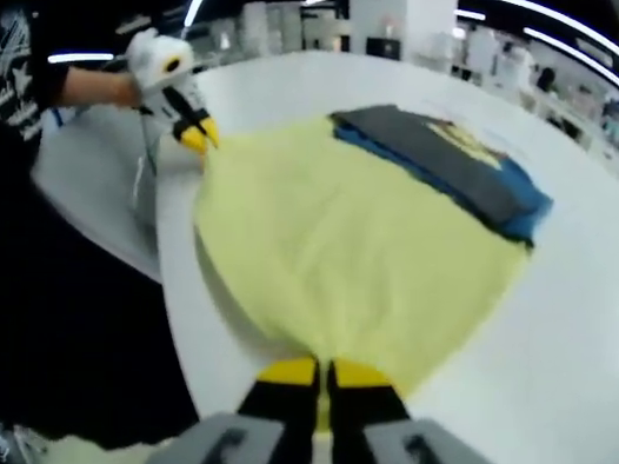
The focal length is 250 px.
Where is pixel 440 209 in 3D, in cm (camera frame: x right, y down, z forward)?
(12.3, -2.2, 20.9)

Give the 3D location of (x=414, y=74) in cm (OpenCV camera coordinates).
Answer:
(38.7, -59.6, 73.2)

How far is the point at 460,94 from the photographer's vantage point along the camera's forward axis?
1.855ft

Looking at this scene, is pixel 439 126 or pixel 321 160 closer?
pixel 321 160

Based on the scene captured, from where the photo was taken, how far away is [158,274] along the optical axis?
20.5 cm

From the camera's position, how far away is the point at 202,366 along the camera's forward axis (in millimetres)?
132

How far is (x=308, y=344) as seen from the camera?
0.121 metres

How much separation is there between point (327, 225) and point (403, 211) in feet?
0.228

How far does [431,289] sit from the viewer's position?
5.95 inches

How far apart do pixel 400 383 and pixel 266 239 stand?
0.464 feet

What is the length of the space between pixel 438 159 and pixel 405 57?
8.938ft

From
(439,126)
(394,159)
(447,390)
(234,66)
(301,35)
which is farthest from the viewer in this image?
(301,35)

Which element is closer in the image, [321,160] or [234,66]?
[321,160]

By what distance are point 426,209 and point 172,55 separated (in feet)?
1.081

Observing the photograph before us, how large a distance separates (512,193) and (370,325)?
24.0 centimetres

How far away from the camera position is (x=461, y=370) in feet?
0.361

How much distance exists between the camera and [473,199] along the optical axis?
215 mm

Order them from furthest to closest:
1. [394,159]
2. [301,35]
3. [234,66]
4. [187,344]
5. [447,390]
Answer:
1. [301,35]
2. [234,66]
3. [394,159]
4. [187,344]
5. [447,390]

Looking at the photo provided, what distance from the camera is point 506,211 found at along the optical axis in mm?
197

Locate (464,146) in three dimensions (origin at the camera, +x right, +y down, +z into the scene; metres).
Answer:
(0.228, -0.129, 0.300)

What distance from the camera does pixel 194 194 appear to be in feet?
0.857

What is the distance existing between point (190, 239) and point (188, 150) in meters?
0.220

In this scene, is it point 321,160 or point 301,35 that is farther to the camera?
point 301,35
